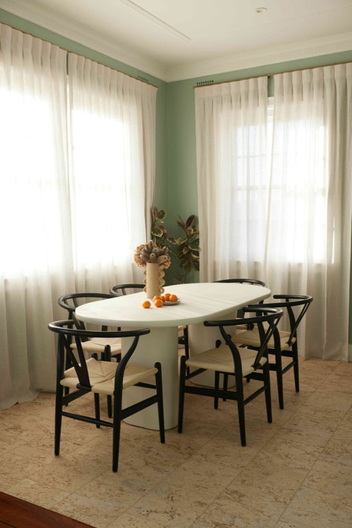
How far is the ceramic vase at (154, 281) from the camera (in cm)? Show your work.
Opposite edges: (152, 262), (152, 299)
Real size ≈ 26.9 cm
Size in pixels = 299 - 262 = 37 px
Focal length ≈ 490 px
Depth = focal length × real size / size in pixels = 490 × 26.9 / 37 = 356.2 cm
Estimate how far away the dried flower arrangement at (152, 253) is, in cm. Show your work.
Opposite edges: (133, 256), (169, 256)
Real size ≈ 26.2 cm
Size in pixels = 169 - 133 = 36 px
Depth = focal length × real size / size in pixels = 490 × 26.2 / 36 = 356.6 cm
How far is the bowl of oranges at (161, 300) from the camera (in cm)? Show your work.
Opposite edges: (142, 306), (180, 300)
Real size ≈ 27.3 cm
Size in pixels = √((180 - 142)² + (306 - 300)²) = 38 px
Depth = focal length × real size / size in pixels = 490 × 27.3 / 38 = 352.0 cm
